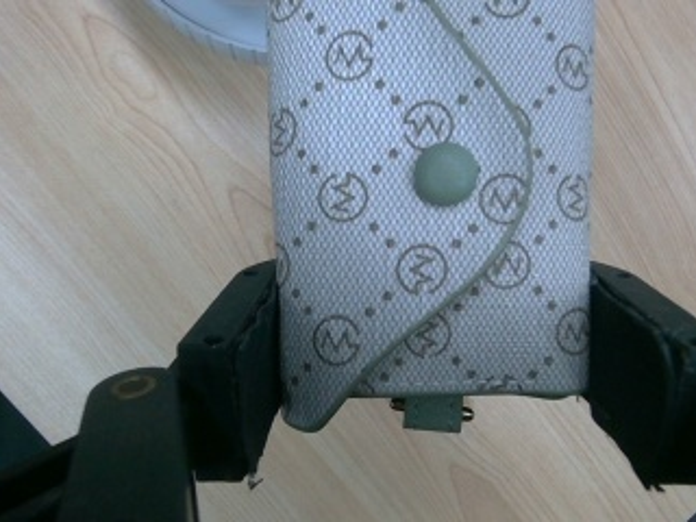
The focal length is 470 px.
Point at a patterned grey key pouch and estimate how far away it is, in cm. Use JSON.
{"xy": [431, 92], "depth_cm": 7.7}
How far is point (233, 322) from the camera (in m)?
0.07
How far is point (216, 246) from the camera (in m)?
0.22
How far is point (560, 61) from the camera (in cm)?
7.9
